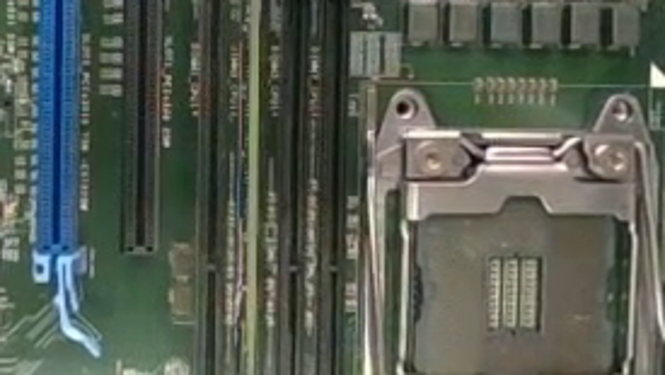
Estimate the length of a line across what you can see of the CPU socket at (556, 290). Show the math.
Actual span: about 7.8 cm
Edges: (363, 288), (661, 292)
Span in the image = sqrt((661 - 363)^2 + (292 - 288)^2) = 298 px
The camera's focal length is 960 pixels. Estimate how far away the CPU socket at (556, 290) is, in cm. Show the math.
Distance = focal length * actual span / span in the image = 960 * 7.8 / 298 = 25.1 cm
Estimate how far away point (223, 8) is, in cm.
24.1
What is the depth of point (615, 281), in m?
0.244
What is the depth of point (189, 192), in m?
0.243
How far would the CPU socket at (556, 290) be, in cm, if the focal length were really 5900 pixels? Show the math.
Distance = focal length * actual span / span in the image = 5900 * 7.8 / 298 = 154.4 cm
